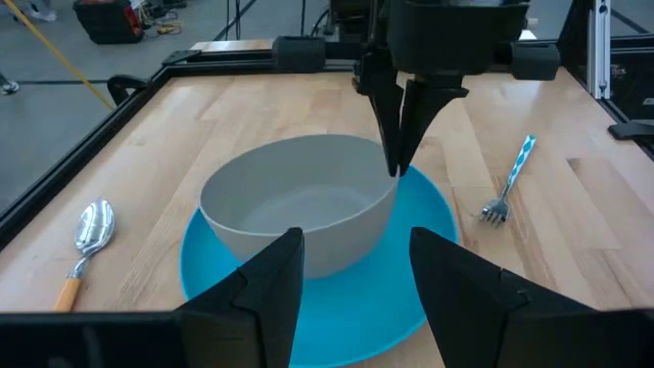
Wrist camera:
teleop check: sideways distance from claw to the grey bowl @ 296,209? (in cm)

Best guess: 4.4 cm left.

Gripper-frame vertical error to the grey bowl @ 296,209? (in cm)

It's 8.0 cm down.

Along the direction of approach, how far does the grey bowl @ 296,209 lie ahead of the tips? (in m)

Looks like 0.211 m.

